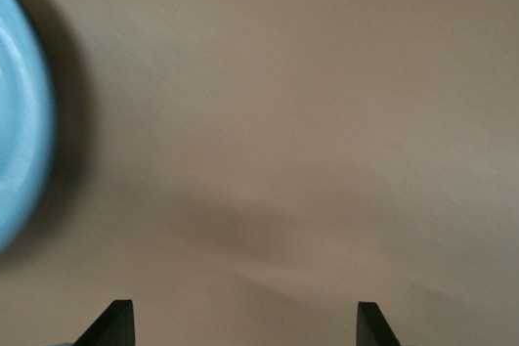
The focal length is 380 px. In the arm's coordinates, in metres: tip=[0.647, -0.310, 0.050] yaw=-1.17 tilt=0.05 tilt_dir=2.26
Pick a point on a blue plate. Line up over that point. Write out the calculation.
Blue plate: at (2, 87)
Going straight down, the gripper lands at: (255, 279)
Gap right in the picture ≈ -0.135 m
Gap up in the picture ≈ 0.109 m
Picture right, in the arm's axes = (cos(yaw), sin(yaw)) = (cos(-1.17), sin(-1.17)) = (0.390, -0.921)
Picture up, in the arm's axes = (-sin(yaw), cos(yaw)) = (0.921, 0.390)
Move = gap right * picture right + gap up * picture up = -0.135 * (0.390, -0.921) + 0.109 * (0.921, 0.390) = (0.048, 0.167) m
Goal = tip + move = (0.647, -0.310) + (0.048, 0.167) = (0.695, -0.143) m
Length of the move = sqrt(0.048^2 + 0.167^2) = 0.174 m
Lined up before moving (within 0.02 m)? 0.174 >= 0.02, so no
